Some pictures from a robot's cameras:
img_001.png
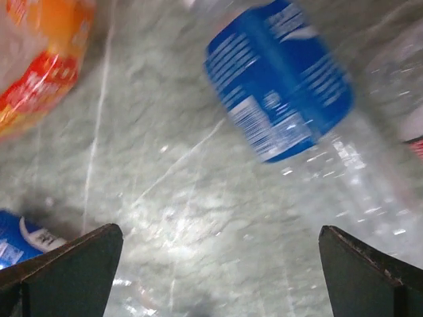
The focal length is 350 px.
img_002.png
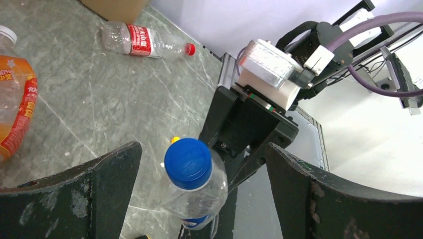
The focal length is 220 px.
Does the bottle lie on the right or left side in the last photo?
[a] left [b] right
a
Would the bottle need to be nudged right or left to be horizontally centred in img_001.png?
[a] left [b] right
a
